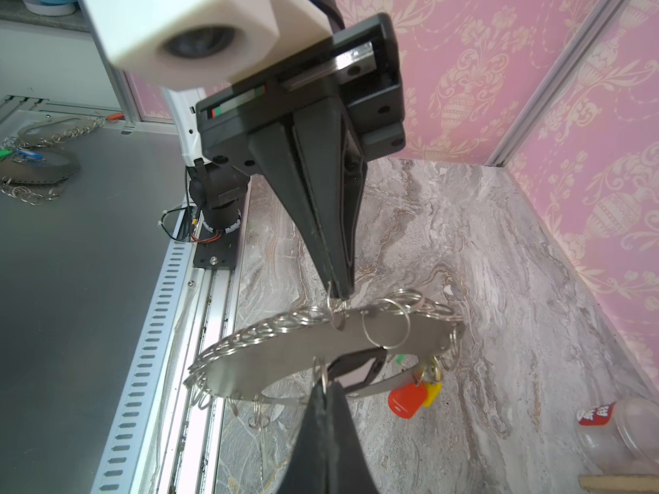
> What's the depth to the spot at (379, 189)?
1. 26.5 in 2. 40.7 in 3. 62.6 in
1.
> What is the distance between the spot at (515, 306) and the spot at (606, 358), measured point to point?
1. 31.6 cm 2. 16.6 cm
2.
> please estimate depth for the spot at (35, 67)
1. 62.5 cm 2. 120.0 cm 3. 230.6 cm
1.
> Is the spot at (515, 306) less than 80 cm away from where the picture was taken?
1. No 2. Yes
2.
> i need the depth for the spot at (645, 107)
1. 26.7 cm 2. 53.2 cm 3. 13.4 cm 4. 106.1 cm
2.
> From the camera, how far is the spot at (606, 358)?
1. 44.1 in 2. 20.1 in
2.
